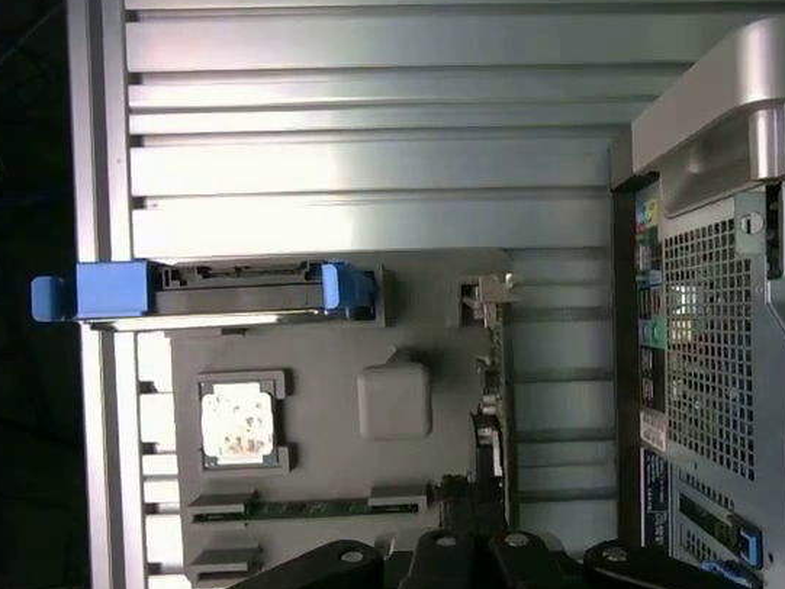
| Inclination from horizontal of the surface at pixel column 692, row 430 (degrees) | 90 |
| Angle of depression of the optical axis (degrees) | 85 |
